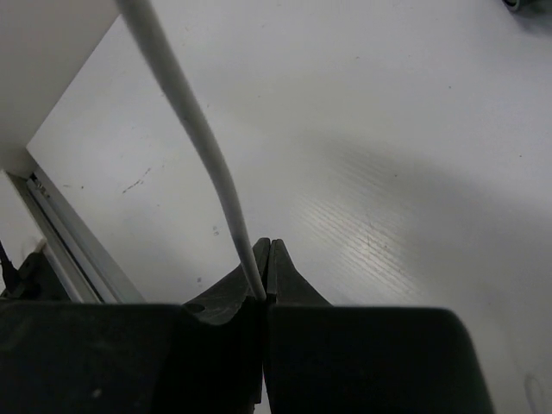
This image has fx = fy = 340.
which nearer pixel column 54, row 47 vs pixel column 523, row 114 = pixel column 523, row 114
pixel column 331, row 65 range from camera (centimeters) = 27.8
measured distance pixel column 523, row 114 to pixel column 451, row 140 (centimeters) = 4.1
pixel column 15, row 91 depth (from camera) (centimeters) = 44.9
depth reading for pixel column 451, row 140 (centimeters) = 21.3
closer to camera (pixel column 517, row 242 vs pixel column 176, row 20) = pixel column 517, row 242
